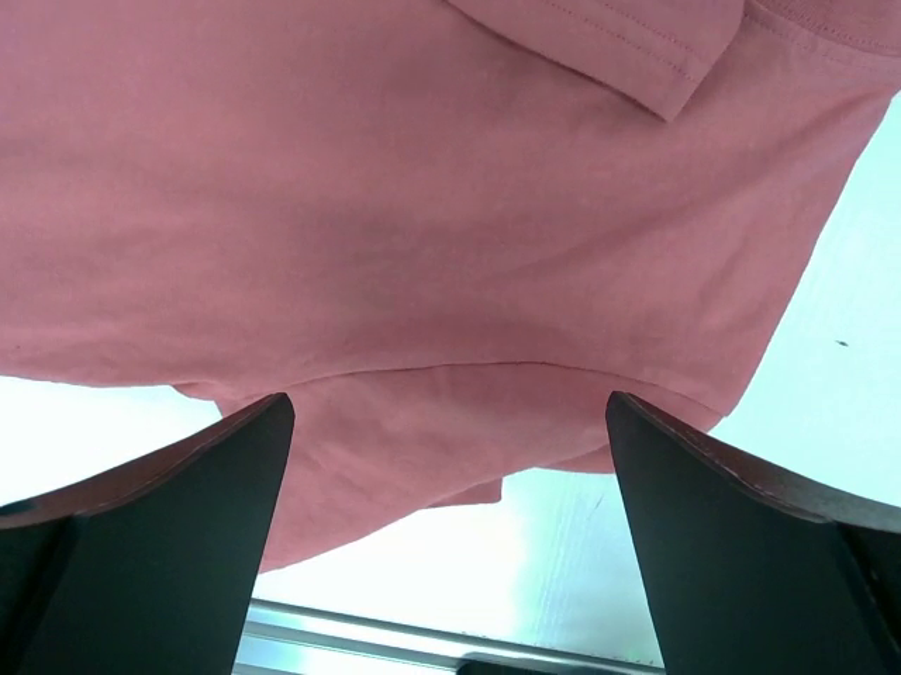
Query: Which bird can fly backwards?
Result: The hummingbird can fly backwards.
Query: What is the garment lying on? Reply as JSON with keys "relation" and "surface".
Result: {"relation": "on", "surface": "white surface"}
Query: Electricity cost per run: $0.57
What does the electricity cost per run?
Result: The electricity costs $0.57 per run.
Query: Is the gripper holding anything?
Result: The gripper's jaws are wide apart and don't appear to be gripping anything.
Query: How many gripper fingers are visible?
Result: Two fingers
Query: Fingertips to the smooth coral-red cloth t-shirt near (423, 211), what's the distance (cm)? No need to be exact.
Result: 9
